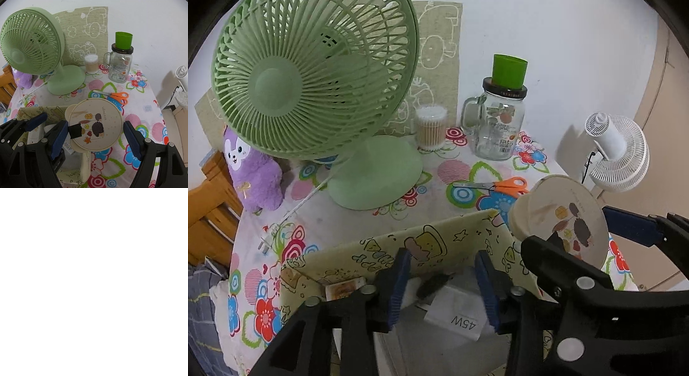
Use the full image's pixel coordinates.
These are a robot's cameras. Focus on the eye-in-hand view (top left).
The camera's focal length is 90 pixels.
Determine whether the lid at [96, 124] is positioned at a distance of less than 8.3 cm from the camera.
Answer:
No
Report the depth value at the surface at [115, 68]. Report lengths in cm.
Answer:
28.8 cm
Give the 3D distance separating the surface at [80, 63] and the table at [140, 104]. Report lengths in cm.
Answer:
33.0 cm
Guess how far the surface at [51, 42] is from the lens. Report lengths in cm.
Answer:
14.1 cm
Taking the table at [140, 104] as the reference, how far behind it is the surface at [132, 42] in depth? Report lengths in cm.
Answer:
6.5 cm
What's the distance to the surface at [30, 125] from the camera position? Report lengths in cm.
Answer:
11.6 cm
